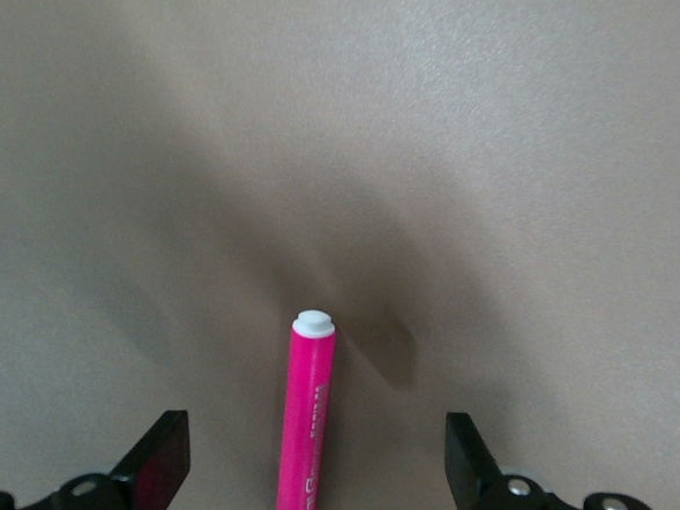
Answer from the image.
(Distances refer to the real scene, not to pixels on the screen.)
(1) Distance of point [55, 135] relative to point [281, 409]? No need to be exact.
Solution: 5 inches.
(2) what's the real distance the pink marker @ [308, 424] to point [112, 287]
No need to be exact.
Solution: 4 inches.
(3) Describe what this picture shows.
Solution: A bright pink marker with a white end is on a plain greyish-beige surface, between two black gripper fingers, with soft shadows around it.
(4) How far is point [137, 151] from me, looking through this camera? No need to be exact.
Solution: 6 inches.
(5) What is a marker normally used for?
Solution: It is used for writing, drawing or colouring.
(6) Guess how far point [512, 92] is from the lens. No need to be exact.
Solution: 5 inches.
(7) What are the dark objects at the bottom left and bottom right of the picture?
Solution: They are the black fingers of a gripper.
